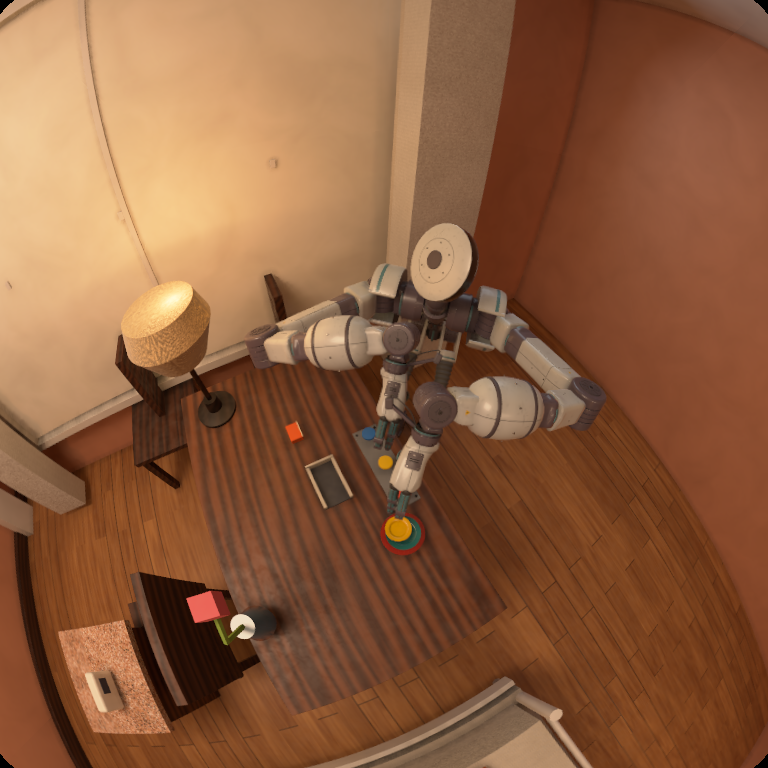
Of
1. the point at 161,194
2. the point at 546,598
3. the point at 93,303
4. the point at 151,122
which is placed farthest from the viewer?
the point at 546,598

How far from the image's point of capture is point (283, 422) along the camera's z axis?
1234 mm

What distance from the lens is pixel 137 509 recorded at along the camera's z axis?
1.588 metres

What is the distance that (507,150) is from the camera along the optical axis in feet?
5.232

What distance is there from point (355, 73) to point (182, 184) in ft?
2.827

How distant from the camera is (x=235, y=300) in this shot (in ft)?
5.005

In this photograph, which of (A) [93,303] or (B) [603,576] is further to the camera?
(B) [603,576]

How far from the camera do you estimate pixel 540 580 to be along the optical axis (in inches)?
58.49

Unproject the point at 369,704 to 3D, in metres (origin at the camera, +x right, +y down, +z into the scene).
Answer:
(-0.075, 1.652, 1.067)

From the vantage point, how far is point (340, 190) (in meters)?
1.353

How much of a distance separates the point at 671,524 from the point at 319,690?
259.9 cm

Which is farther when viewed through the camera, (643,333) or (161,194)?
(643,333)

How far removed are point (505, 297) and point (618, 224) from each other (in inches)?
64.41

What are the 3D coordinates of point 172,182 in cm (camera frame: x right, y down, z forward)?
(-85.4, -81.4, 92.0)

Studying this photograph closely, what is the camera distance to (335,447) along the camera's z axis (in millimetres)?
1183

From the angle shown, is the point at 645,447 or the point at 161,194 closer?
the point at 161,194

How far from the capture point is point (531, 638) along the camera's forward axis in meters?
1.275

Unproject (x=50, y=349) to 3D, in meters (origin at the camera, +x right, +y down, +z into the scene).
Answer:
(-1.718, -0.178, 1.008)

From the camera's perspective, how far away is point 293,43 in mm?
696

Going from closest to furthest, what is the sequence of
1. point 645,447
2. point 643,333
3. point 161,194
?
1. point 161,194
2. point 643,333
3. point 645,447

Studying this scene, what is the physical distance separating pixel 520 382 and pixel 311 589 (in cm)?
87.5

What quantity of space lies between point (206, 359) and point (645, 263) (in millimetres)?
2942

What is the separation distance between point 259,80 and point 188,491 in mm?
2219
